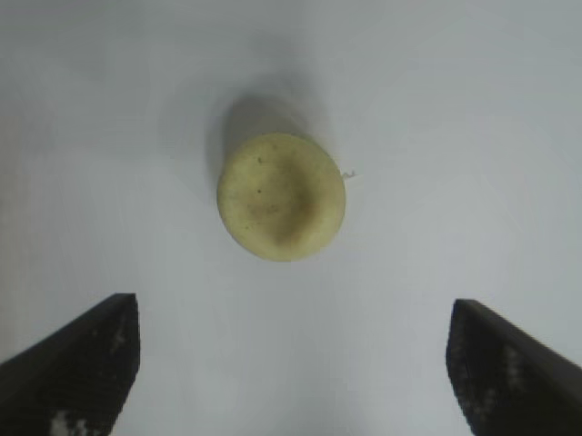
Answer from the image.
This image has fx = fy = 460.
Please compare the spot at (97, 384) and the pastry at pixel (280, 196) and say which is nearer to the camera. spot at (97, 384)
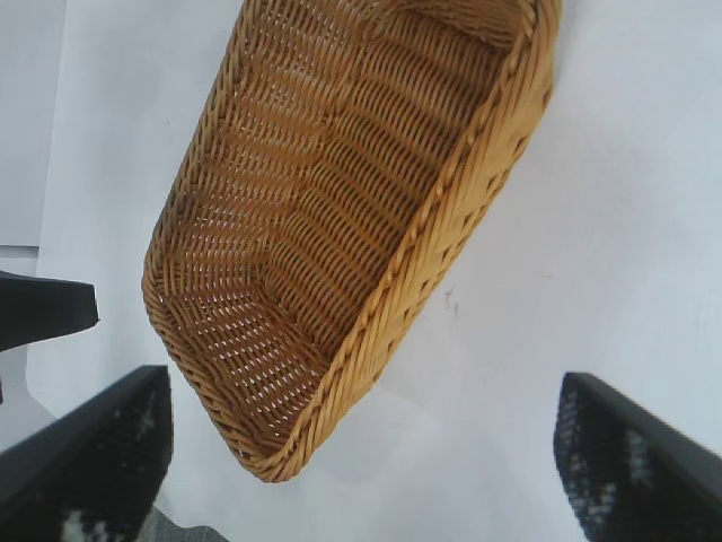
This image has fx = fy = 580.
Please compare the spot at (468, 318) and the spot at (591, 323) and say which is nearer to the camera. spot at (591, 323)
